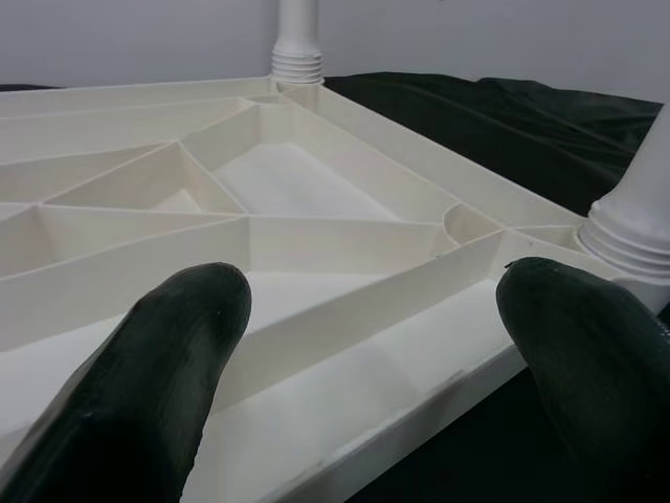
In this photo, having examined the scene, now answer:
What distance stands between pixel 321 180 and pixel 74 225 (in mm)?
171

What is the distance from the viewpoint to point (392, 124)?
1.074 feet

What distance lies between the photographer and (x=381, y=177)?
0.975 feet

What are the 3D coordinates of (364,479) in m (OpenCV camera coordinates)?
(0.008, 0.074, 0.136)

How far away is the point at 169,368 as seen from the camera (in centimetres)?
6.3

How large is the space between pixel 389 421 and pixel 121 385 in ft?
0.298

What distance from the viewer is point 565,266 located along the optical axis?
0.089 meters

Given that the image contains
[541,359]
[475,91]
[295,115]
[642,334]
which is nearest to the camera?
[642,334]

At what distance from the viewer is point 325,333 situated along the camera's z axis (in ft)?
0.556

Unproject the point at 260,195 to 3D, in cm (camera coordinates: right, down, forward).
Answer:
(-5.4, -3.7, 28.9)

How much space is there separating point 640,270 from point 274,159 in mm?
254

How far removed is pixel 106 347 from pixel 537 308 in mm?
79

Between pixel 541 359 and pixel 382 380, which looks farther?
pixel 382 380

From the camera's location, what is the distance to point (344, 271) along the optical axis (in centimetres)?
22.4

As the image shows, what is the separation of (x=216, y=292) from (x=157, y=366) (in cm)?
2.4

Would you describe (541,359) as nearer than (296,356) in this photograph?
Yes

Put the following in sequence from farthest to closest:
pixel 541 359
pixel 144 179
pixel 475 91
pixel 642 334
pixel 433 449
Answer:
pixel 475 91
pixel 144 179
pixel 433 449
pixel 541 359
pixel 642 334

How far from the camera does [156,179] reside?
9.99 inches

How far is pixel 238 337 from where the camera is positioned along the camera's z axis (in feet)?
0.320

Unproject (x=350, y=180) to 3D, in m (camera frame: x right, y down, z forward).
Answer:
(0.008, -0.052, 0.320)

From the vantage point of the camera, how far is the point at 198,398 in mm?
77

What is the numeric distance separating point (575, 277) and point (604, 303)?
0.012 m

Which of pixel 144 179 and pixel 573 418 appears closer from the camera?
pixel 573 418
